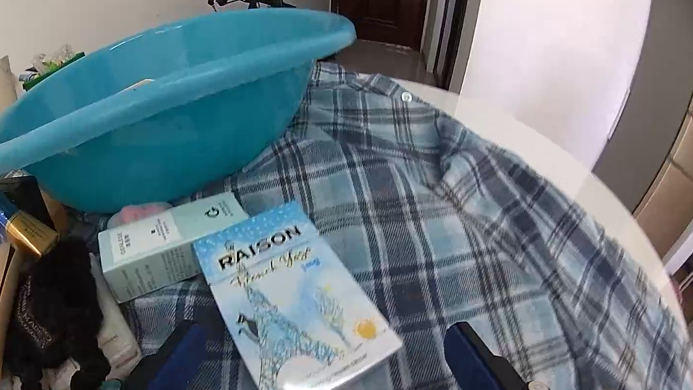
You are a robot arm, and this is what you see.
The estimated width of the RAISON pack is 2.1 in.
Comparing the RAISON pack with the plaid cloth, the nearer to the camera is the RAISON pack.
The Euclidean distance from the RAISON pack at (294, 298) to the plaid cloth at (471, 204) measures 5.8 in.
